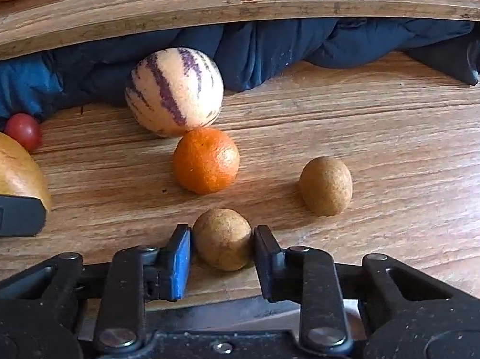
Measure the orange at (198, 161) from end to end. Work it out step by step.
Physical span ≈ 3.3 cm
Edges: (173, 167), (238, 153)
Span in pixels = sqrt((238 - 173)^2 + (167 - 153)^2) = 66 px
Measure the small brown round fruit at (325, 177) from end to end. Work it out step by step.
Physical span ≈ 2.8 cm
Edges: (325, 156), (325, 215)
Span in pixels = 215 - 156 = 59 px
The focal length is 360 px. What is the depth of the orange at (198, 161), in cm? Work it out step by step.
Distance from the camera = focal length * physical span / span in pixels = 360 * 3.3 / 66 = 18.0 cm
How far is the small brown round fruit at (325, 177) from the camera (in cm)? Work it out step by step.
Distance from the camera = focal length * physical span / span in pixels = 360 * 2.8 / 59 = 17.1 cm
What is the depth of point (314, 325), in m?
0.060
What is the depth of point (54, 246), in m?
0.167
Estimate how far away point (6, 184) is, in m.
0.151
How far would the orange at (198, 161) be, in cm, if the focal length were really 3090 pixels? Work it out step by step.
Distance from the camera = focal length * physical span / span in pixels = 3090 * 3.3 / 66 = 154.5 cm
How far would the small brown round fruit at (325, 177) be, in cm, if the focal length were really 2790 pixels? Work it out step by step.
Distance from the camera = focal length * physical span / span in pixels = 2790 * 2.8 / 59 = 132.4 cm
